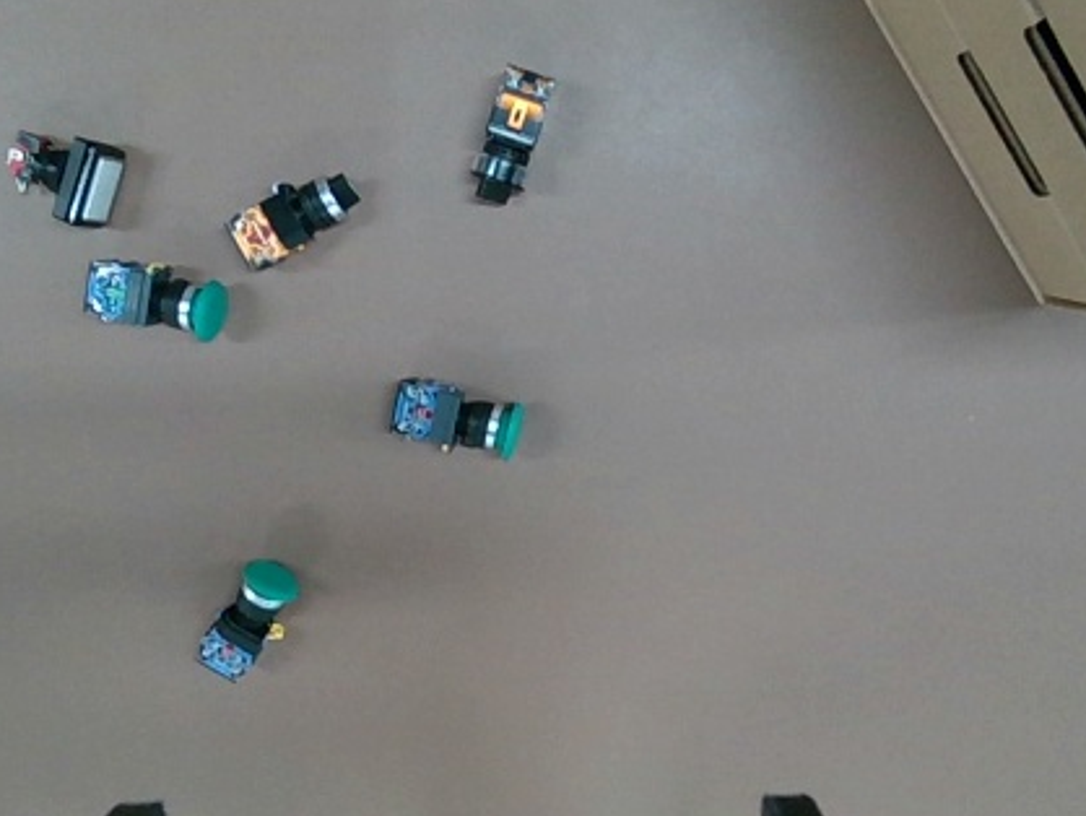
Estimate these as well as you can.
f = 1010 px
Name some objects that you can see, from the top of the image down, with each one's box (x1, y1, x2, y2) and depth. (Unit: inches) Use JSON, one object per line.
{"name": "small black electronic component", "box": [473, 65, 556, 205], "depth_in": 22.6}
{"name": "small black electronic component", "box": [8, 130, 125, 226], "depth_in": 23.1}
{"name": "small black electronic component", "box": [226, 174, 361, 270], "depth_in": 23.5}
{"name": "small black electronic component", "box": [83, 260, 231, 343], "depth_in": 23.8}
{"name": "small black electronic component", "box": [390, 377, 525, 460], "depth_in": 24.3}
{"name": "small black electronic component", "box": [197, 559, 301, 681], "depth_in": 25.8}

